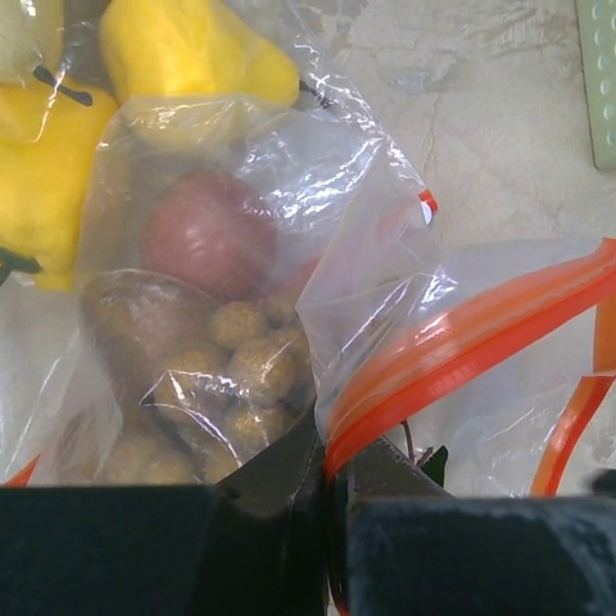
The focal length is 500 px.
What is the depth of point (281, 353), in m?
0.18
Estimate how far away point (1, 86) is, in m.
0.19
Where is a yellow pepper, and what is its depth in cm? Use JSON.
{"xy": [22, 141], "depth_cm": 18.9}
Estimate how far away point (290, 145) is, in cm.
24.1
